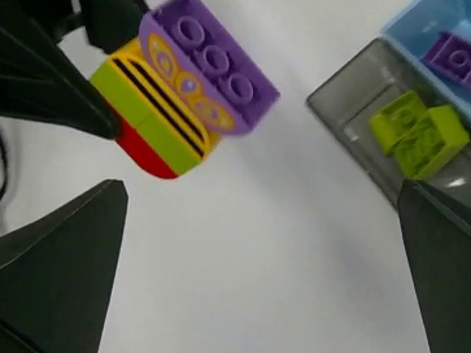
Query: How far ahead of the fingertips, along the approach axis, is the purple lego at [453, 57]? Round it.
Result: 21 cm.
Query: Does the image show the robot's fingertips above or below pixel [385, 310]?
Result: Above.
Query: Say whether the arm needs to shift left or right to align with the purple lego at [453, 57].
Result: Right.
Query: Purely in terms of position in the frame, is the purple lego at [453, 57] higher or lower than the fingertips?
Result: Higher.
